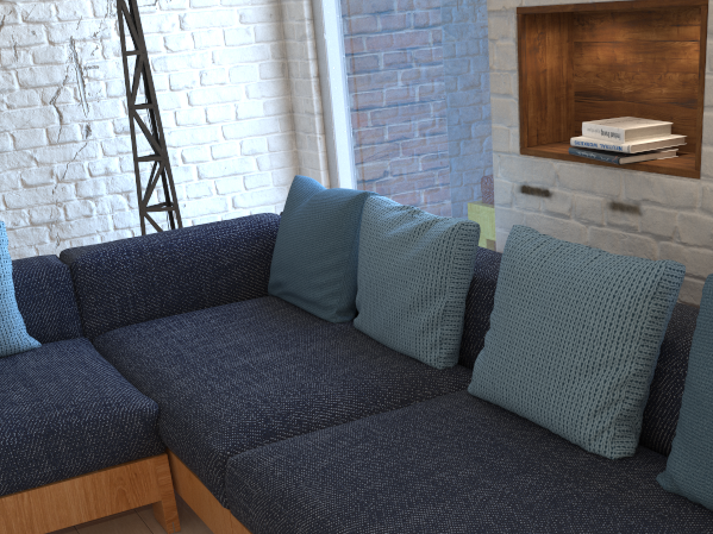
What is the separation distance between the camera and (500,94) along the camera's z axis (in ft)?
9.77

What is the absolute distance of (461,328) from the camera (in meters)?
2.73

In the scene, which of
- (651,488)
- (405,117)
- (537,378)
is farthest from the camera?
(405,117)

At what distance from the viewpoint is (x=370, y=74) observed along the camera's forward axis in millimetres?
4218

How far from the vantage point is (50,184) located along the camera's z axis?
14.1ft

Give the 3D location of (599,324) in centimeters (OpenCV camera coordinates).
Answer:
(49, 11, 208)

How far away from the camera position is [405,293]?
109 inches

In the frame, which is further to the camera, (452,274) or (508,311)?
(452,274)

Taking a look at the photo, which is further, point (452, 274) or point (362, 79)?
point (362, 79)

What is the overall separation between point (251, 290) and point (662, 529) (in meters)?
2.14

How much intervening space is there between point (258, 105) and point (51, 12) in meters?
0.89

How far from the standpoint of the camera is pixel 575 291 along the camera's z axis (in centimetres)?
215

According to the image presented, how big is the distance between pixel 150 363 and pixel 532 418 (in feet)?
4.14

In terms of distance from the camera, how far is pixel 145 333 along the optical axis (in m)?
3.28

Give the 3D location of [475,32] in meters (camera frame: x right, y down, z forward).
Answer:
(0.39, -0.74, 3.53)

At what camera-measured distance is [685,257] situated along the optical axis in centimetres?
241

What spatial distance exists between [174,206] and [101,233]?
0.49 metres

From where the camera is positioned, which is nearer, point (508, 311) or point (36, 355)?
point (508, 311)

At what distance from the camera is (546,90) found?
2922mm

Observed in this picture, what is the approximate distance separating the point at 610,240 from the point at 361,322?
77 centimetres

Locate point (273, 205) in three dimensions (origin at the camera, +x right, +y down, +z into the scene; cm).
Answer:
(-37, -26, 475)

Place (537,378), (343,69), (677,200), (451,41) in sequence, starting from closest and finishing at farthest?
(537,378)
(677,200)
(451,41)
(343,69)

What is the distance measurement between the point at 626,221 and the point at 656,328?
0.58 m
